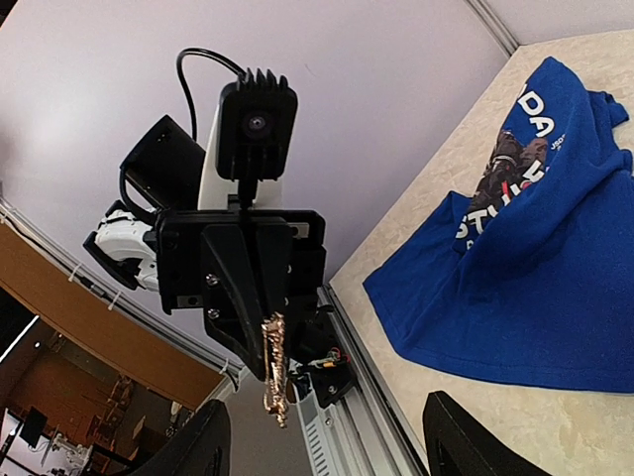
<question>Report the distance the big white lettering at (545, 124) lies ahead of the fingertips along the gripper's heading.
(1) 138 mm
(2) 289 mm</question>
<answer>2</answer>
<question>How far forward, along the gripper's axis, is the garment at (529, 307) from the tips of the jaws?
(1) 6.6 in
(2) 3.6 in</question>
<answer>1</answer>
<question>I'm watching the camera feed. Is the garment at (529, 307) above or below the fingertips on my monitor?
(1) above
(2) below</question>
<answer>1</answer>
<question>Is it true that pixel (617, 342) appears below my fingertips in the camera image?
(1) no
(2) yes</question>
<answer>1</answer>
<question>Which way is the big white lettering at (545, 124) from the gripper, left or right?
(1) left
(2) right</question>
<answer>2</answer>
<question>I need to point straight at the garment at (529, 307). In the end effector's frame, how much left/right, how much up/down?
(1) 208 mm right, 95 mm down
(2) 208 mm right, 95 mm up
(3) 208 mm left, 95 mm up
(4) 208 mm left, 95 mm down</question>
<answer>1</answer>
